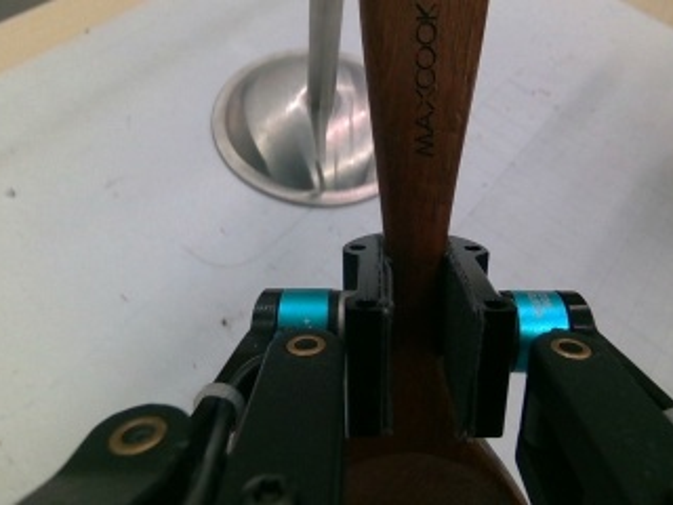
Prompt: Find which of the spot at (53,411) and the spoon handle @ (417,158) lies farther from the camera.
Response: the spot at (53,411)

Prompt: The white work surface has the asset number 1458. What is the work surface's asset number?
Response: 1458

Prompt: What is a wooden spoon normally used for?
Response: It is used for stirring or serving food.

Prompt: camera to the spot at (114,226) distance pls
Response: approx. 28.1 centimetres

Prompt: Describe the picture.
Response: A black gripper with blue joint parts holds a dark wooden utensil marked MAXCOOK above a white surface, with a round shiny metal piece and a metal rod behind it.

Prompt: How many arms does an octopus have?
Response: An octopus has eight arms.

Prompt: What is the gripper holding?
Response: a dark wooden utensil

